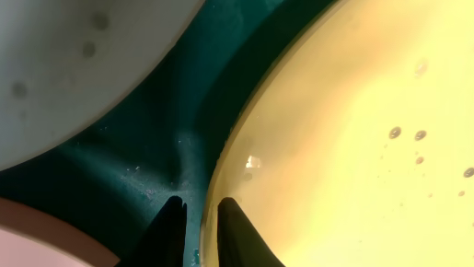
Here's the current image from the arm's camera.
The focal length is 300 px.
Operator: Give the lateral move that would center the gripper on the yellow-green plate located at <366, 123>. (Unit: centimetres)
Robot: 5cm to the right.
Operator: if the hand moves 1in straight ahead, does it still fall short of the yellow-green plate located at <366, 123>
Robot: Nope.
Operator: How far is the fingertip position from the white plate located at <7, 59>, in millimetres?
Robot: 70mm.
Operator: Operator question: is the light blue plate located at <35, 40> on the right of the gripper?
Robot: Nope.
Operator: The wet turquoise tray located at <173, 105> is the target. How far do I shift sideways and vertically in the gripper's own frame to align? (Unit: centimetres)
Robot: 1cm to the left, 3cm up.
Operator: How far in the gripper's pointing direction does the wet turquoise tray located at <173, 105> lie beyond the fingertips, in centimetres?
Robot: 1cm.
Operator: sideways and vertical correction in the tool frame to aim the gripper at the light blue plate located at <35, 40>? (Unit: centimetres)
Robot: 4cm to the left, 5cm up.
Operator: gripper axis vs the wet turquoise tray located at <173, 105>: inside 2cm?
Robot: Nope.
